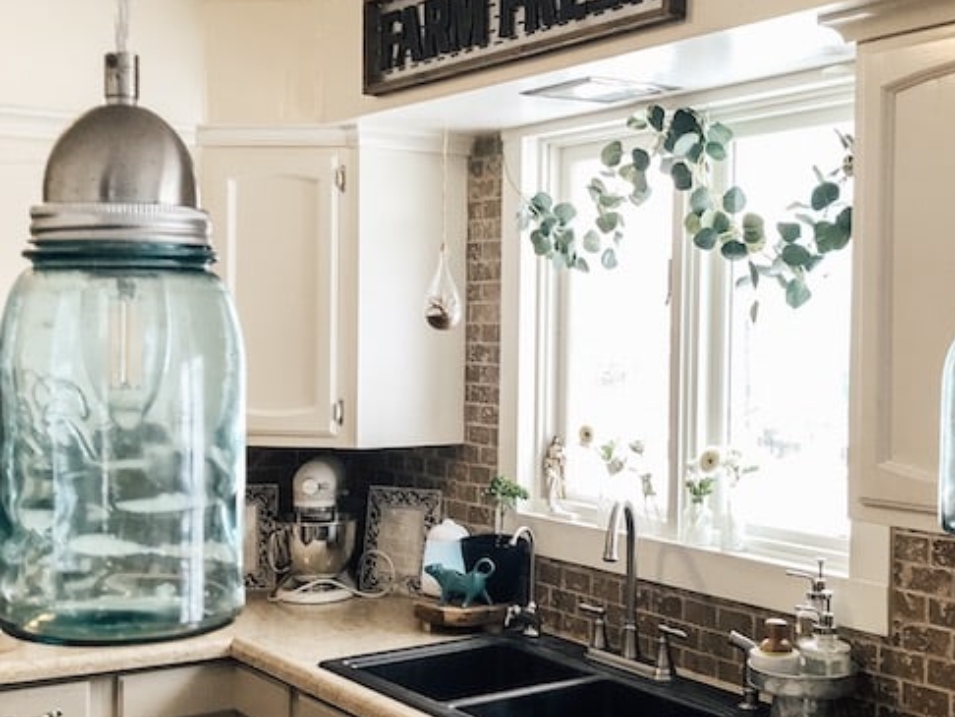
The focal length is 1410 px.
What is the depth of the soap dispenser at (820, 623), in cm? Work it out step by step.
Edge pixels: (817, 563), (848, 677)
Actual size: about 21.2 cm
Apparent size = sqrt((848 - 817)^2 + (677 - 563)^2) = 118 px
Distance = focal length * actual size / apparent size = 1410 * 21.2 / 118 = 253.3 cm
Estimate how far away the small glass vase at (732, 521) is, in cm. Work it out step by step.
Edge pixels: (734, 488), (733, 553)
Actual size: about 14.0 cm
Apparent size = sqrt((734 - 733)^2 + (553 - 488)^2) = 65 px
Distance = focal length * actual size / apparent size = 1410 * 14.0 / 65 = 303.7 cm
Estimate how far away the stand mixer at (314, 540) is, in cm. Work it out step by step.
Edge pixels: (316, 458), (314, 605)
Actual size: about 39.6 cm
Apparent size = sqrt((316 - 314)^2 + (605 - 458)^2) = 147 px
Distance = focal length * actual size / apparent size = 1410 * 39.6 / 147 = 379.8 cm
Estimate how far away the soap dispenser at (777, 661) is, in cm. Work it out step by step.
Edge pixels: (774, 617), (774, 694)
Actual size: about 14.0 cm
Apparent size = 694 - 617 = 77 px
Distance = focal length * actual size / apparent size = 1410 * 14.0 / 77 = 256.4 cm
